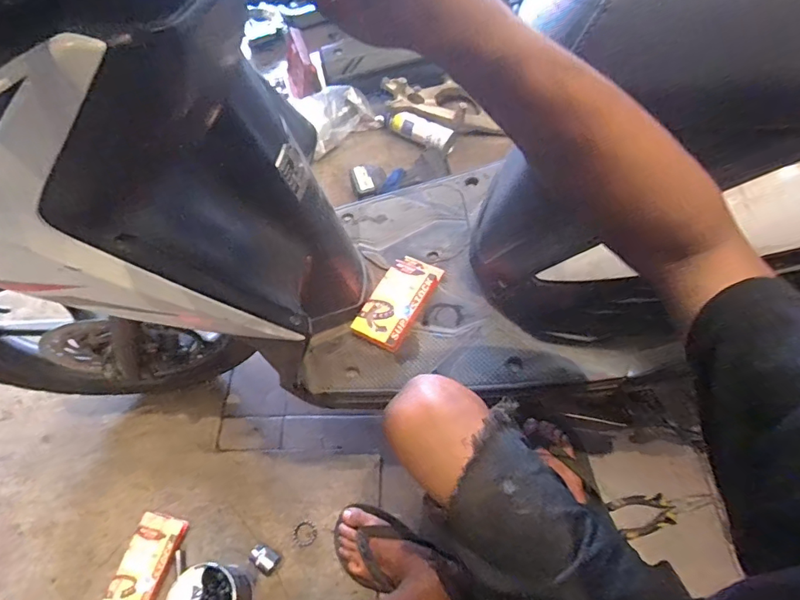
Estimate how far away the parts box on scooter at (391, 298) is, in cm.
69.9
